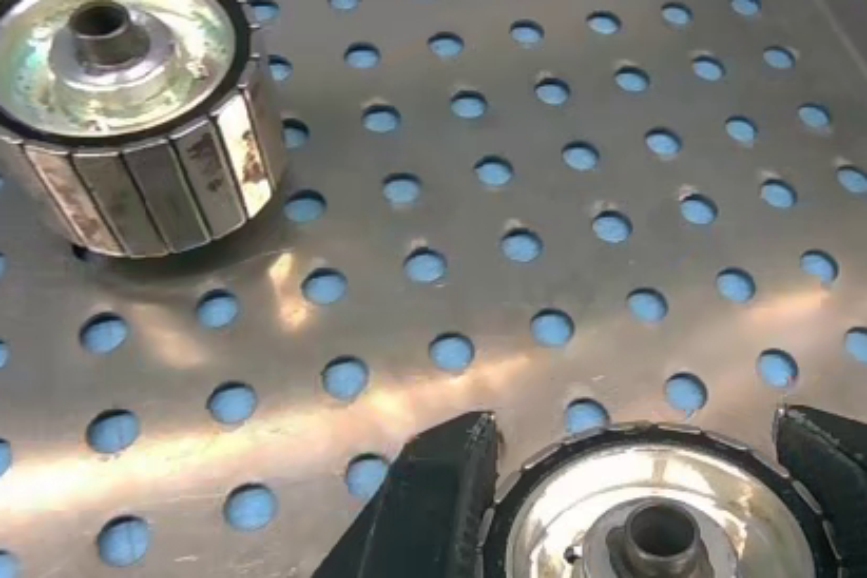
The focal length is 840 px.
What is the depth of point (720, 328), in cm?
14.5
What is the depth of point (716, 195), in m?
0.159
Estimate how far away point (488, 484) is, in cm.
8.8
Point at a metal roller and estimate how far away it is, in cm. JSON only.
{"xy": [117, 79], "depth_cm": 12.4}
